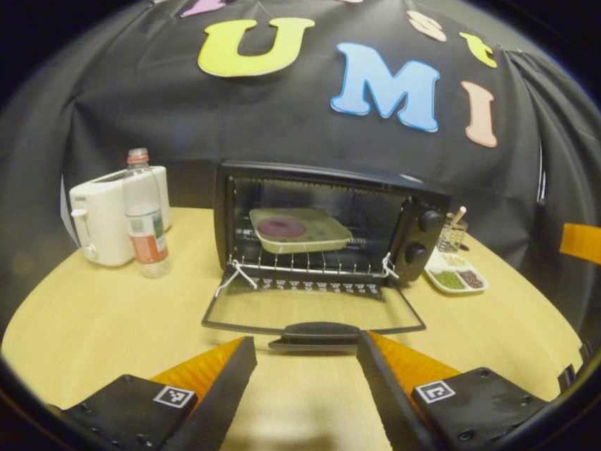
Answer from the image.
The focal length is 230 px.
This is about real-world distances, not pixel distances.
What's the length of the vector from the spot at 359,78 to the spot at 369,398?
80.5 centimeters

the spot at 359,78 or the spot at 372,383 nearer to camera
the spot at 372,383

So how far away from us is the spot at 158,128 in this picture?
53.6 centimeters

